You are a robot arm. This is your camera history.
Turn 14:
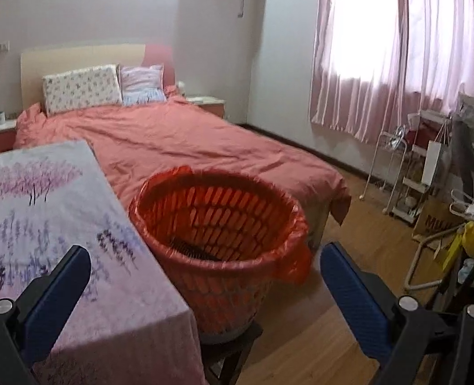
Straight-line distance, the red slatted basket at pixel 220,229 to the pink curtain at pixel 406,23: two hundred twenty centimetres.
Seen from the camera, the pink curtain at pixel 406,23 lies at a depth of one hundred fifty-nine centimetres.
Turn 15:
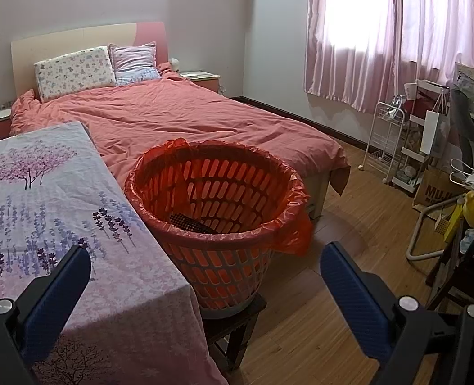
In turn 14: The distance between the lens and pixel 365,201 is two hundred six centimetres.
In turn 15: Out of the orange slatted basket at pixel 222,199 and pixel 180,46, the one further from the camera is pixel 180,46.
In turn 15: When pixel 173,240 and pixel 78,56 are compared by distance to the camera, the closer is pixel 173,240.
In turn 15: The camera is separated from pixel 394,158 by one hundred eighty-four centimetres.
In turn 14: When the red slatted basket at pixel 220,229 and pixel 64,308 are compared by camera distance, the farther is the red slatted basket at pixel 220,229.
